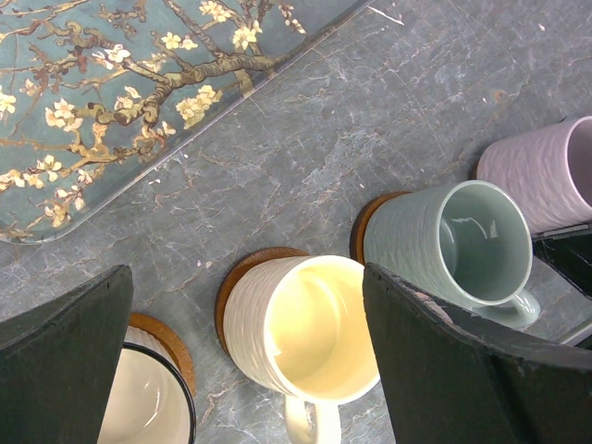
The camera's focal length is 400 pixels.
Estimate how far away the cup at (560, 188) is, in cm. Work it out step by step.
True size ≈ 8.7 cm
Endpoints: (546, 128), (569, 225)
Size in the image = sqrt((569 - 546)^2 + (225 - 128)^2) = 100 px
Distance from the camera = focal length * true size / size in the image = 400 * 8.7 / 100 = 34.8 cm
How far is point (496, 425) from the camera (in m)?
0.069
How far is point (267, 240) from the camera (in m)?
0.342
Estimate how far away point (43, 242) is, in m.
0.286
